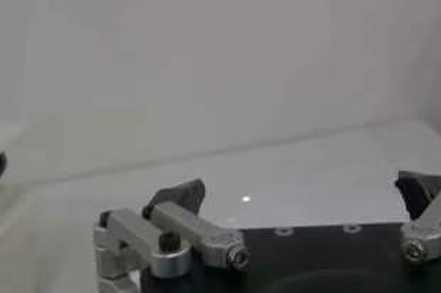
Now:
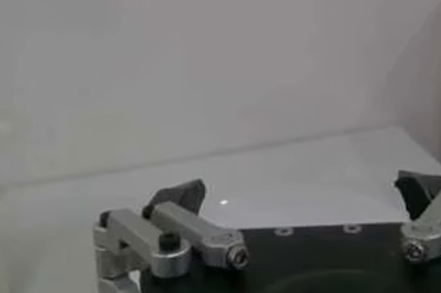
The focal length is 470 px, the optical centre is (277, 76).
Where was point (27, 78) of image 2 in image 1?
[46, 77]
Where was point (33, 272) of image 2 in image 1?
[56, 271]
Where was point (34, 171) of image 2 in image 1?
[55, 169]
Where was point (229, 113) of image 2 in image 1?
[248, 108]
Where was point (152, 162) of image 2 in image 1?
[172, 159]
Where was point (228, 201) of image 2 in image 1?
[249, 197]
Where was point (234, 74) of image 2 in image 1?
[252, 69]
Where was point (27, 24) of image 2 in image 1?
[45, 23]
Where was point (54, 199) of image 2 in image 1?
[75, 198]
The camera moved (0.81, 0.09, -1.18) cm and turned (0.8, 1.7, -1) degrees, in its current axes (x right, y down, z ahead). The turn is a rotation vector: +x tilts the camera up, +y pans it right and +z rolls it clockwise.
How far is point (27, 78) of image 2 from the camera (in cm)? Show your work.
Match in image 1: (46, 77)
Lens distortion: small
Corrected for the turn = (46, 77) rotated by (-0.8, -1.7, 1) degrees = (28, 79)
Disparity in x = 28 - 27 = 1 px, too small to triangulate
Depth ≈ 72.0 cm
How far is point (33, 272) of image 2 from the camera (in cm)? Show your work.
Match in image 1: (56, 271)
Lens distortion: small
Corrected for the turn = (56, 271) rotated by (-0.8, -1.7, 1) degrees = (34, 278)
Disparity in y = 278 - 272 = 6 px, too small to triangulate
Depth ≈ 53.0 cm
